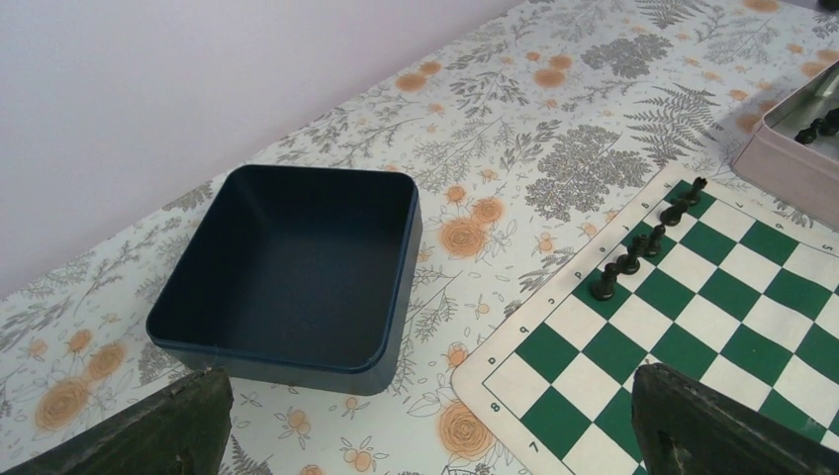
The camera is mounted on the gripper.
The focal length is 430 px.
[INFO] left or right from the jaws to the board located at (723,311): right
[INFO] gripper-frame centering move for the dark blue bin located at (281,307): left: 130 mm; down: 147 mm
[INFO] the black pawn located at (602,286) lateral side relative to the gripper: right
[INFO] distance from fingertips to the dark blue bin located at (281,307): 316 mm
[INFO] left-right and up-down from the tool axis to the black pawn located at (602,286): right: 145 mm; down: 116 mm
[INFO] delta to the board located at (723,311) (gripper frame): right: 242 mm; down: 130 mm; forward: 220 mm
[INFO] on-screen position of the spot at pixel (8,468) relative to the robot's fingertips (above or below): below
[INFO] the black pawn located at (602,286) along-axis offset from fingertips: 235 mm
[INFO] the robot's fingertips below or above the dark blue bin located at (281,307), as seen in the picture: below
